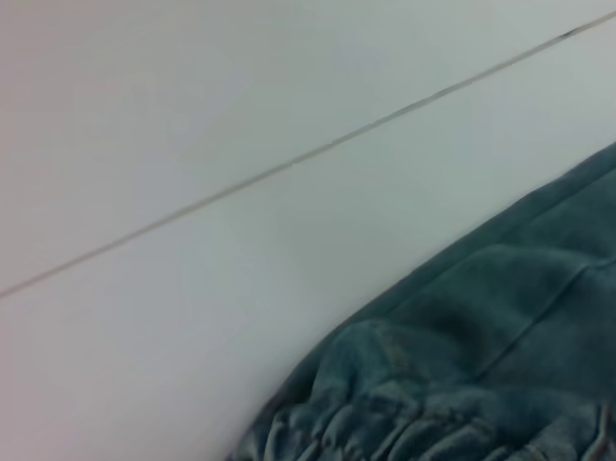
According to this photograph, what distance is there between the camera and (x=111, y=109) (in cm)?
44.3

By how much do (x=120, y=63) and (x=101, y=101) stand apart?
4.0 centimetres

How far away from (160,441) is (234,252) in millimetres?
100

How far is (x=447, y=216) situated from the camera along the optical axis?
379mm

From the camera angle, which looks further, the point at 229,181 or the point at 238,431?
the point at 229,181

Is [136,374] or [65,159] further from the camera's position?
[65,159]

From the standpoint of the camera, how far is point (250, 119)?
43.6 cm

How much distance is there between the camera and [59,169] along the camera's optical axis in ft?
1.34

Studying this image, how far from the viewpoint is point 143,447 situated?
0.30 meters

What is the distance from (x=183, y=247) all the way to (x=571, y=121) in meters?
0.23

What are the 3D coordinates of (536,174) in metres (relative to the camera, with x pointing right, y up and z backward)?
(0.121, 0.030, -0.402)

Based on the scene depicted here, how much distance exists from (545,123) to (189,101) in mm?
206

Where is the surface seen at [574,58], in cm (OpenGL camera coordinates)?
(16.7, 10.9, -47.8)

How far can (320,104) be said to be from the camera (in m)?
0.45

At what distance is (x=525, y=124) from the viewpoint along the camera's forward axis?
1.414 ft

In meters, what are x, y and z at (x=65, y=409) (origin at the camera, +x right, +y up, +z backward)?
(-0.097, -0.071, -0.308)

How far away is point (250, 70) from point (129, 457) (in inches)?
10.12

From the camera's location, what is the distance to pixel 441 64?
472 mm

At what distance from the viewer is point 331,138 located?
1.390 ft

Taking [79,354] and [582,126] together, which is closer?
[79,354]

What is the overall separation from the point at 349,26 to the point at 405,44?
4.2cm
